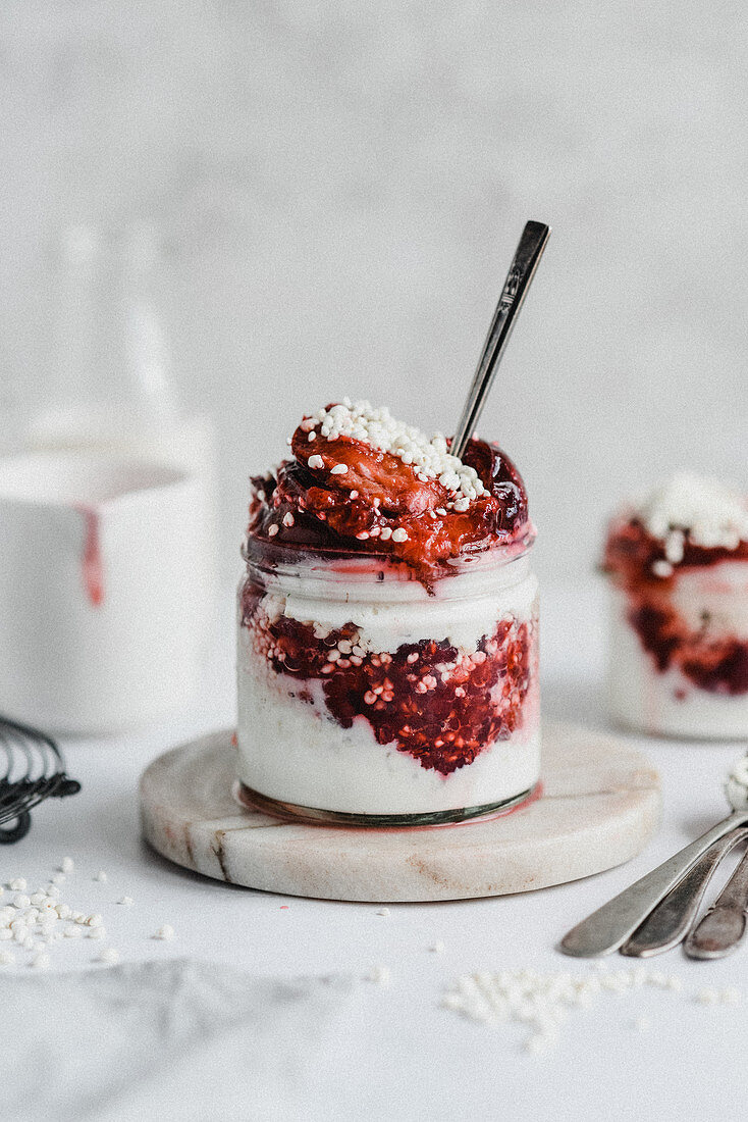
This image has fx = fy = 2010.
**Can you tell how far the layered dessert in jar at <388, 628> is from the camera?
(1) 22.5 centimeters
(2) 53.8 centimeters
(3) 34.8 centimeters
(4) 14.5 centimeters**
(2)

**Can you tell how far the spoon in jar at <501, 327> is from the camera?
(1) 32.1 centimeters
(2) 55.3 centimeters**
(2)

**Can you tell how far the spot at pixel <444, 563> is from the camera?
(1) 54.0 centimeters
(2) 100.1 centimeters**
(1)

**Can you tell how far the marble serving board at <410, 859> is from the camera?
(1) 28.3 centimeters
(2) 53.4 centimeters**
(2)

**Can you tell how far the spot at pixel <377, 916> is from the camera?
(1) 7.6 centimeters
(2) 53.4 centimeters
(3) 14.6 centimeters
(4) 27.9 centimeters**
(2)

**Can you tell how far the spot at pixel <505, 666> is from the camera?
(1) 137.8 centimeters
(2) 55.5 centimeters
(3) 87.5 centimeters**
(2)

